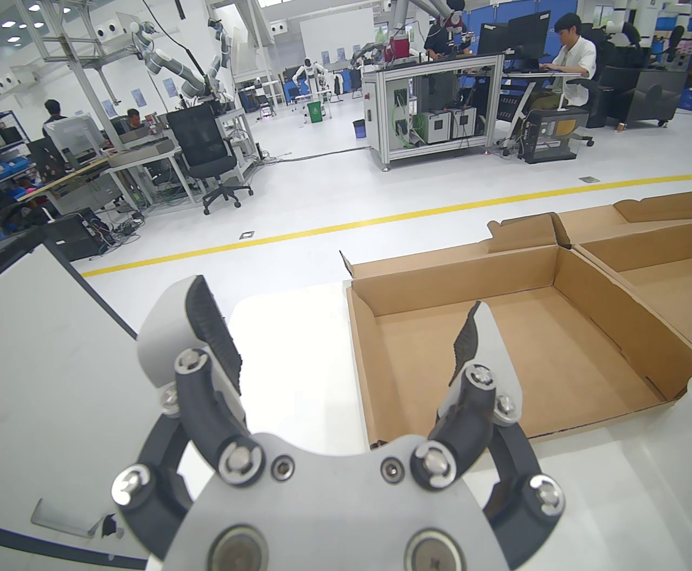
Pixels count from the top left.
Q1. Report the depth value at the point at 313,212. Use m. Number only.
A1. 2.531

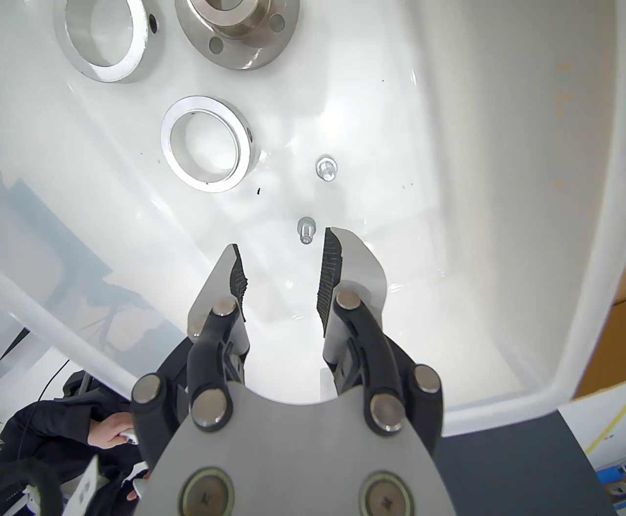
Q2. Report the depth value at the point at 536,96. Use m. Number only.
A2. 0.106

